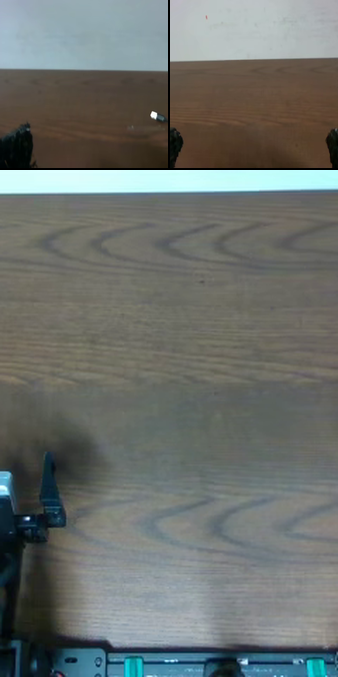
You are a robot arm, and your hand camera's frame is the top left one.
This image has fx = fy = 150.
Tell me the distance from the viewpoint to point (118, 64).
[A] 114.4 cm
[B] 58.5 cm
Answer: B
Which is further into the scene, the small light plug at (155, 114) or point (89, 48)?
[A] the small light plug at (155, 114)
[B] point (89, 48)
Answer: B
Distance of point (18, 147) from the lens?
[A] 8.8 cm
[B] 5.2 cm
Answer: A
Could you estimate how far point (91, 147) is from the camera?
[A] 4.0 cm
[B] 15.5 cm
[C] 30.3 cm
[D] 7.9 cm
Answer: C
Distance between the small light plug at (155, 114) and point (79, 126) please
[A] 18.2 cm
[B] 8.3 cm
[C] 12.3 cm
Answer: A
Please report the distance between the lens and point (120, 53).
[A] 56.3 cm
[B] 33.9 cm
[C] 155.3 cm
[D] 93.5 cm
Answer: A
